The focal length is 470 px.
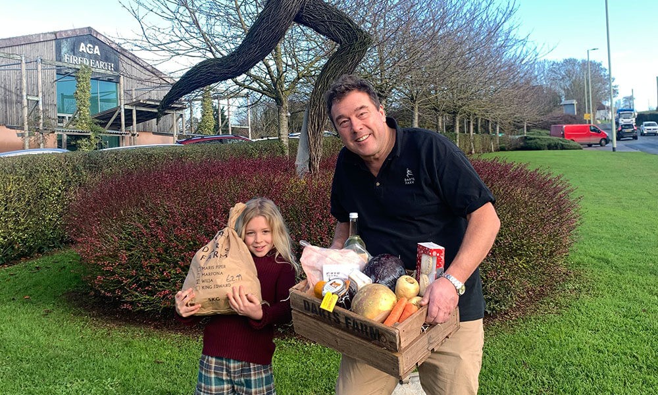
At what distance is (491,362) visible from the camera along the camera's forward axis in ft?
12.9

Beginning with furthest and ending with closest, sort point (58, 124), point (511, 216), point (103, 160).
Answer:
point (58, 124)
point (103, 160)
point (511, 216)

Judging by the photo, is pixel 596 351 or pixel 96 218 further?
pixel 96 218

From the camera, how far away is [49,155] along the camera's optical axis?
8.73 meters

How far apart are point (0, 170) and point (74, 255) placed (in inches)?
67.4

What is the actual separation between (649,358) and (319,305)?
3.52m

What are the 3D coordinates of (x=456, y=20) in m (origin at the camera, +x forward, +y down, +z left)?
(13.52, -5.07, -3.64)

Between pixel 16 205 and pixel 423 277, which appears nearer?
pixel 423 277

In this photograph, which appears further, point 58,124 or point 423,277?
point 58,124

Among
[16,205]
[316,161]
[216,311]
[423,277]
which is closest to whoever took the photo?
[423,277]

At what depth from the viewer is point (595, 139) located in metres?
45.8

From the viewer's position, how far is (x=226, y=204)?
4559 mm

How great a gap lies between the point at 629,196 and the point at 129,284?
1314 cm

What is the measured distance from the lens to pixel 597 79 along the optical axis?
7950 centimetres

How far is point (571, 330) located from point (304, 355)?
255cm

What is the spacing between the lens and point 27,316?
5.04m

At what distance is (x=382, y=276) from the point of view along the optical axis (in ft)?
5.95

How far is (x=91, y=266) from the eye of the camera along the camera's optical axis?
5180 mm

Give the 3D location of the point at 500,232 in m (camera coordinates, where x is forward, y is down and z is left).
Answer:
(4.75, 0.35, -1.72)

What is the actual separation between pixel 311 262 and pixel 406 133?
706mm

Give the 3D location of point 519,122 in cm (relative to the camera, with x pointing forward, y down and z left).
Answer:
(4144, -654, -1668)

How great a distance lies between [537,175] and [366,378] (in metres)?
6.26

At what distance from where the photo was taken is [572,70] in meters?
76.1
